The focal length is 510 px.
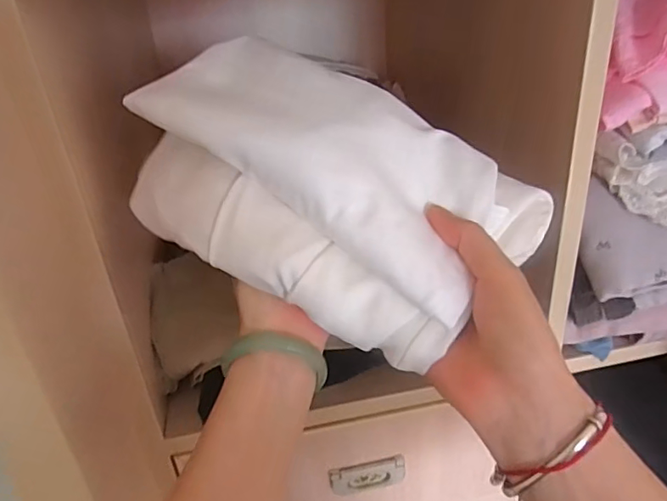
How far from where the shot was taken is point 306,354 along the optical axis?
32.2cm

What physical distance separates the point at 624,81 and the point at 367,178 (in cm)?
23.7

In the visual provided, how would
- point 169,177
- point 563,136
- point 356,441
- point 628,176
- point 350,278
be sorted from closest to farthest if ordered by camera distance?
point 350,278 < point 169,177 < point 563,136 < point 628,176 < point 356,441

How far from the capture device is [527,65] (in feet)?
1.421

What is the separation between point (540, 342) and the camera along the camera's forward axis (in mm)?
251

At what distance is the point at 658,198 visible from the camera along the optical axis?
1.371ft

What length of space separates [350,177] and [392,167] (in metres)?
0.030

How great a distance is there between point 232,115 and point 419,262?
0.146 meters

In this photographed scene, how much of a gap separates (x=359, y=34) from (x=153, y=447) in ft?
2.173

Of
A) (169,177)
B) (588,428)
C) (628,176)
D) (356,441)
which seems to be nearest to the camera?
(588,428)

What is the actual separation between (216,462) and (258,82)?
0.237 meters

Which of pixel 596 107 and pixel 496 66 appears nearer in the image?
pixel 596 107

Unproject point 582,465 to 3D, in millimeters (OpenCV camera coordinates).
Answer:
(117, 101, 240)

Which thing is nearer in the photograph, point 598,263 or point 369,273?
point 369,273

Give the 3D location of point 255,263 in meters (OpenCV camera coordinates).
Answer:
(-0.045, 0.008, 0.296)

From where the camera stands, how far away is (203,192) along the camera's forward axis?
1.064 ft

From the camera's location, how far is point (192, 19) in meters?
0.728

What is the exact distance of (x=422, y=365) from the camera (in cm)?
28.5

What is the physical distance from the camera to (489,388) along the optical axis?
25.9cm

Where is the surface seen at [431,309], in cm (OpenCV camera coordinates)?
(5.2, 3.2, 27.3)

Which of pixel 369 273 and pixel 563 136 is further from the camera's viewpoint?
pixel 563 136

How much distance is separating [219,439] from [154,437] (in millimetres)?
165

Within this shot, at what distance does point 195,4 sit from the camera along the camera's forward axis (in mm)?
716
